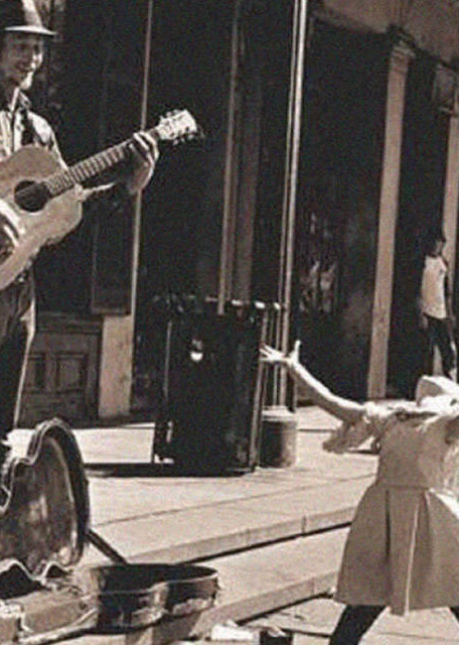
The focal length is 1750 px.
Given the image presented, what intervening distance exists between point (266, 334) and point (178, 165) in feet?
15.8

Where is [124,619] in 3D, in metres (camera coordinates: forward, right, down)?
(6.18, -0.37, 1.05)

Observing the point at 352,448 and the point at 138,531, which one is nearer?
the point at 352,448

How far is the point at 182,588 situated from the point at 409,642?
0.94 m

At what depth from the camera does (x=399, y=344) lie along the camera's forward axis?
20.1 m

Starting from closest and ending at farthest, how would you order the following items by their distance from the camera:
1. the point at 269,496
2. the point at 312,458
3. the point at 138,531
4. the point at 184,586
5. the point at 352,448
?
the point at 352,448 < the point at 184,586 < the point at 138,531 < the point at 269,496 < the point at 312,458

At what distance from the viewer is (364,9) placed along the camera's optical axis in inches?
729

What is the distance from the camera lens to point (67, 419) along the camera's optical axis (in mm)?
13585

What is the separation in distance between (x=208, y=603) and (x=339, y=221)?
1280 centimetres

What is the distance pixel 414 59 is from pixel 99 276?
7.57 meters

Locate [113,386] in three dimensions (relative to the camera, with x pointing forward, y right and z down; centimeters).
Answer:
(1400, -93, 51)

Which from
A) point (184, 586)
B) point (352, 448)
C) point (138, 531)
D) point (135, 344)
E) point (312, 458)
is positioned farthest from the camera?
point (135, 344)

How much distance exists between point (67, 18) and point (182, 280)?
10.1ft

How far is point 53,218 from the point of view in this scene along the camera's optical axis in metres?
6.38

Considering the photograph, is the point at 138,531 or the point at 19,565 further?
the point at 138,531

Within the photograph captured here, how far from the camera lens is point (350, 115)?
754 inches

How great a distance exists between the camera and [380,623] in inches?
283

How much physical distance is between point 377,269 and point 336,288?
51cm

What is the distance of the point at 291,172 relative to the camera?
1125cm

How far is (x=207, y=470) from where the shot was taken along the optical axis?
1054 centimetres

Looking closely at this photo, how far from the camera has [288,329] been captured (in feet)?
37.7

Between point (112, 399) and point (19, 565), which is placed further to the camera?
point (112, 399)

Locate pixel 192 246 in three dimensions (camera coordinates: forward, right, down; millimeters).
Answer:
(15557, -327, -676)
